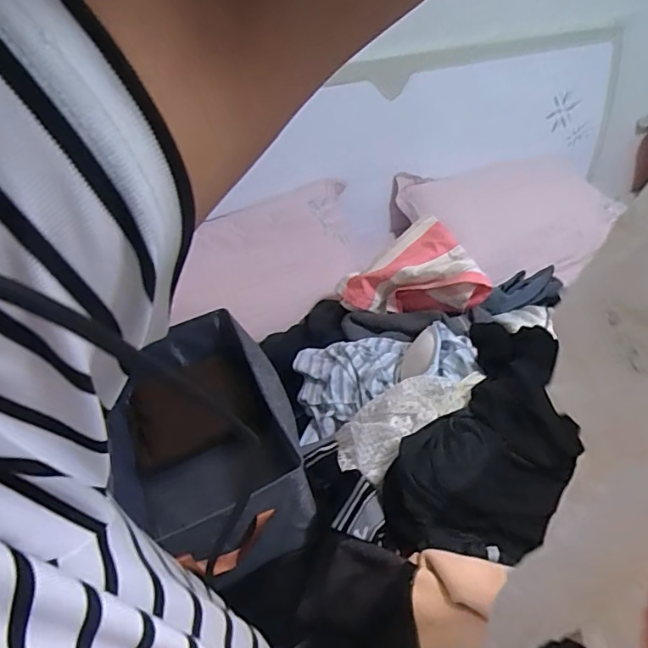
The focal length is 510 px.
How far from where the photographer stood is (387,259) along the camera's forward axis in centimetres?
110.4

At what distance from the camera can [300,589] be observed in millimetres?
736

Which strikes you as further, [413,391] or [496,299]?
[496,299]

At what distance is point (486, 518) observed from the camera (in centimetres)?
69.5

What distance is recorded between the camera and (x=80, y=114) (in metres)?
0.118

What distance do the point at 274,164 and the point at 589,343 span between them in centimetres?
126.3

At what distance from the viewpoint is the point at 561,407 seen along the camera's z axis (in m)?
0.281

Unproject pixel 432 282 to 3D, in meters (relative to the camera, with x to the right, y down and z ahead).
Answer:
(0.217, -0.083, 1.011)

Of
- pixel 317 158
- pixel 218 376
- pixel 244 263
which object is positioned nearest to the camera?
pixel 218 376

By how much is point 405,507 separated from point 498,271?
982mm

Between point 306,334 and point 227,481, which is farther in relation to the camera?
point 306,334

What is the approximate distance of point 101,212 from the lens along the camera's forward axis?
130mm

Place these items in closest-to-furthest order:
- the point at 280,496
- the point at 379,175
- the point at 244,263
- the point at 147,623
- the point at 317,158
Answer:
1. the point at 147,623
2. the point at 280,496
3. the point at 244,263
4. the point at 317,158
5. the point at 379,175

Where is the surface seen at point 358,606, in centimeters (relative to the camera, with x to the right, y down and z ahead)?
(4.6, 38.1, 68.5)

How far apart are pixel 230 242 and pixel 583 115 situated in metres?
1.291

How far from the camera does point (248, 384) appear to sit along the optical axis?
42.63 inches

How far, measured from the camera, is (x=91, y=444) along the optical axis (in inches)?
7.40

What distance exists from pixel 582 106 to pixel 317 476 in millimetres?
1529

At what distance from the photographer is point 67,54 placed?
0.115 m

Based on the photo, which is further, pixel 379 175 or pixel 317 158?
pixel 379 175

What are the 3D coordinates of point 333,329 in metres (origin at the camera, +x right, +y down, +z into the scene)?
(0.022, 0.012, 1.134)

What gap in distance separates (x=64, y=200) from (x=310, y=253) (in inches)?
43.94

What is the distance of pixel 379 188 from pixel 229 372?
821mm
